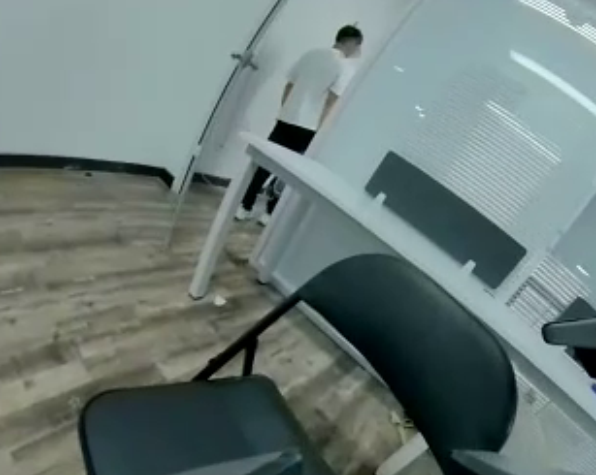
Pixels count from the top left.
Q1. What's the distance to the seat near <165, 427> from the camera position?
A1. 39.9 centimeters, roughly.

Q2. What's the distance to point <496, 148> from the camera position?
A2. 114.0 centimeters, roughly.

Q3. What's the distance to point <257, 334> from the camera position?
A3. 55.6 centimeters, roughly.

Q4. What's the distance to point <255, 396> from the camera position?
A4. 53.8 centimeters, roughly.

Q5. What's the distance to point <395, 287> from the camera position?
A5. 48.1 centimeters, roughly.

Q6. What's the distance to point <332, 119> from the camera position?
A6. 159.6 centimeters, roughly.

